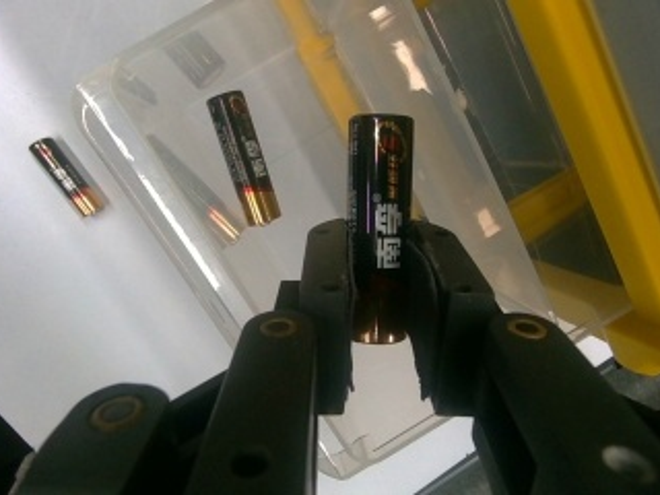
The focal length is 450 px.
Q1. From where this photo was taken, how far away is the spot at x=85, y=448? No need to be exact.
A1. ~5 centimetres

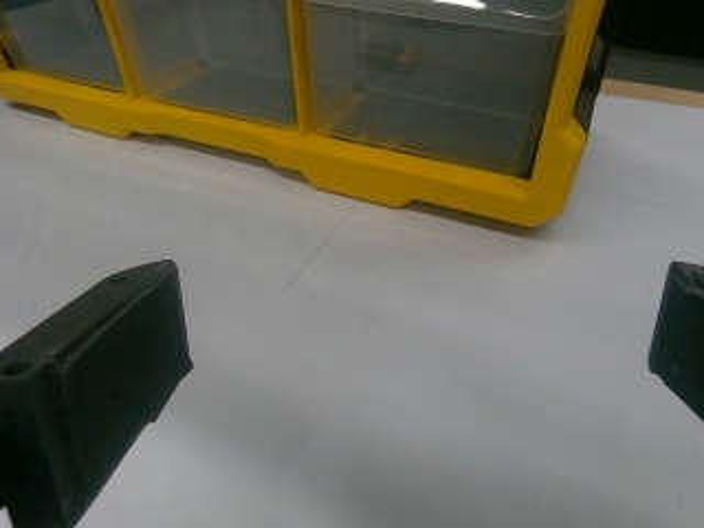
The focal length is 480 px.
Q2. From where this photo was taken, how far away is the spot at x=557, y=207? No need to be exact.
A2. ~20 centimetres

